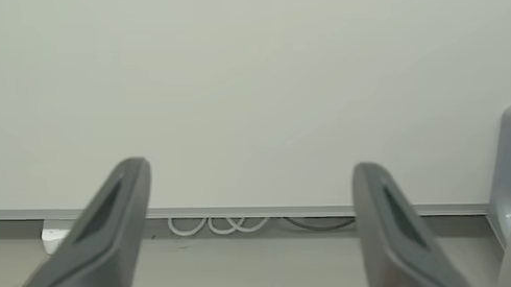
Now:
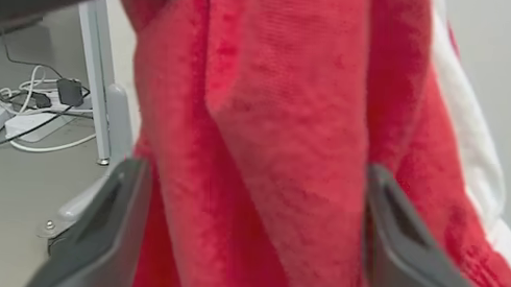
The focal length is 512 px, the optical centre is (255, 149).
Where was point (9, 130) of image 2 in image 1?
out of view
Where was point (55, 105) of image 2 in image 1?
out of view
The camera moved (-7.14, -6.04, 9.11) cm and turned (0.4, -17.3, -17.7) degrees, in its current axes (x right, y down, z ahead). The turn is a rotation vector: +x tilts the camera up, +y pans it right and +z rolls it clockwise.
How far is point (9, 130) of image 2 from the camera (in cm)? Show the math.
Same point in image 1: out of view, so can't triangulate
Depth ≈ 118.0 cm
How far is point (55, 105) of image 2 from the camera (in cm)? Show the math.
Same point in image 1: out of view, so can't triangulate
Depth ≈ 128.5 cm
